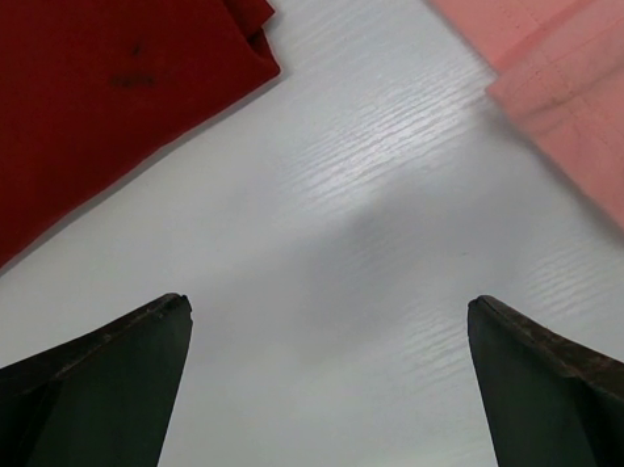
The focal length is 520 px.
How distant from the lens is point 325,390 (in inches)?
10.13

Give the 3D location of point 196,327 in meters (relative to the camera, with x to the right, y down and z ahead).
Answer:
(-0.060, 0.050, 0.274)

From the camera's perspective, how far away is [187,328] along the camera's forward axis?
155 millimetres

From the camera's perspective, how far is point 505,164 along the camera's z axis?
0.695ft

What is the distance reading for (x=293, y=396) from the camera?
263 millimetres

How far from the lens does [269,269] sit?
25.4cm

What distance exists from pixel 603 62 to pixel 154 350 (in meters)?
0.178

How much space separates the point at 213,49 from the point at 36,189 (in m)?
0.112

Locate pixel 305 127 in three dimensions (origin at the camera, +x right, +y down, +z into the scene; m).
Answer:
(-0.003, -0.048, 0.236)

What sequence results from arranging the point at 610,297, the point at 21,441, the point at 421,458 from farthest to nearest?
the point at 421,458 → the point at 610,297 → the point at 21,441

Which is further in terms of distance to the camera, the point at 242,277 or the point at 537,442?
the point at 242,277

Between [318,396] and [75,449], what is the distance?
179mm

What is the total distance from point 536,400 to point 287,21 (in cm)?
19.3

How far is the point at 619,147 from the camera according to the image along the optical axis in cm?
19.2

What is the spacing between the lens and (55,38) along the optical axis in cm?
22.8

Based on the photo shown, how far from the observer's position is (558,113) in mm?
194

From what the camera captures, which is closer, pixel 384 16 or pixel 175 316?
pixel 175 316

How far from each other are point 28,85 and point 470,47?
0.195 metres

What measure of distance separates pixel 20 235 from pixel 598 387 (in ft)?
0.916

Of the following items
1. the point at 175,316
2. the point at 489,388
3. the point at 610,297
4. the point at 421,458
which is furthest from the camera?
the point at 421,458

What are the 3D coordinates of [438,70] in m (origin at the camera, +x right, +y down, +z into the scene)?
(0.053, -0.069, 0.214)

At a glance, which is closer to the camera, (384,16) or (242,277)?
(384,16)

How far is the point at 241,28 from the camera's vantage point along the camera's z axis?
0.718 ft
